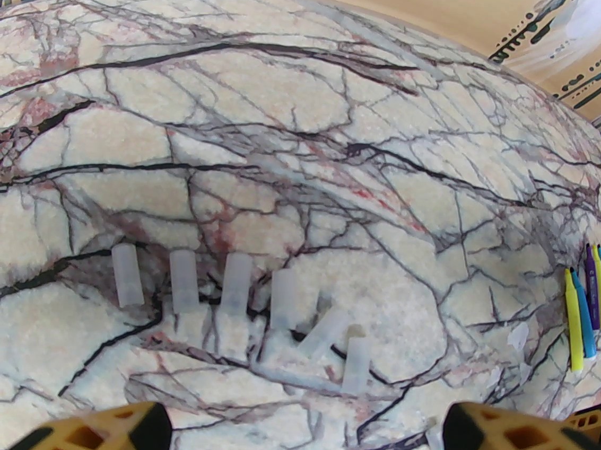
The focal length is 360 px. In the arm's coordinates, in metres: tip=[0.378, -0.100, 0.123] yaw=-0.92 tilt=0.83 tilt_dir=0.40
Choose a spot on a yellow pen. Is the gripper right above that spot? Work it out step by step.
Yellow pen: pixel (571, 296)
Where the gripper would land: (238, 387)
Error right in the picture ≈ 0.352 m
Error up in the picture ≈ 0.060 m
Picture right, in the arm's axes = (cos(yaw), sin(yaw)) = (cos(-0.92), sin(-0.92)) = (0.606, -0.796)
Picture up, in the arm's axes = (-sin(yaw), cos(yaw)) = (0.796, 0.606)
Move = error right · picture right + error up · picture up = 0.352 · (0.606, -0.796) + 0.060 · (0.796, 0.606) = (0.261, -0.244) m
Target = tip + move = (0.378, -0.100) + (0.261, -0.244) = (0.639, -0.344) m
Length of the move = √(0.261² + (-0.244)²) = 0.357 m
Lined up (within 0.02 m)? 0.357 ≥ 0.02, so no
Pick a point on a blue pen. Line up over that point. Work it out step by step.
Blue pen: pixel (588, 333)
Where the gripper would land: (238, 387)
Error right in the picture ≈ 0.391 m
Error up in the picture ≈ 0.013 m
Picture right, in the arm's axes = (cos(yaw), sin(yaw)) = (cos(-0.92), sin(-0.92)) = (0.606, -0.796)
Picture up, in the arm's axes = (-sin(yaw), cos(yaw)) = (0.796, 0.606)
Move = error right · picture right + error up · picture up = 0.391 · (0.606, -0.796) + 0.013 · (0.796, 0.606) = (0.247, -0.303) m
Target = tip + move = (0.378, -0.100) + (0.247, -0.303) = (0.625, -0.403) m
Length of the move = √(0.247² + (-0.303)²) = 0.391 m
Lined up to begin with (within 0.02 m)? 0.391 ≥ 0.02, so no
